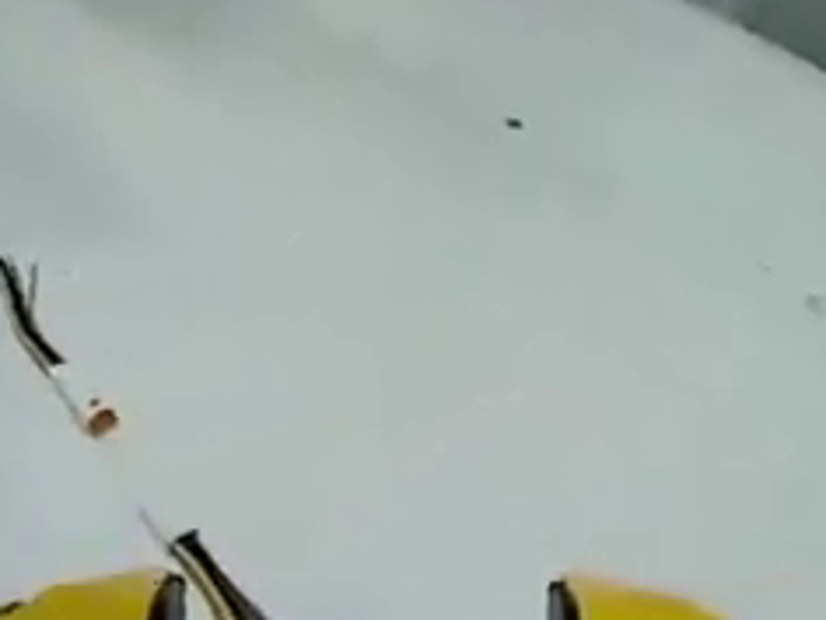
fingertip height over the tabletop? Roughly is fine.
Roughly 3 inches.
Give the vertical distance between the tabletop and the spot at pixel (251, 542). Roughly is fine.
Roughly 0 inches.
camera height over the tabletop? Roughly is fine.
Roughly 8 inches.
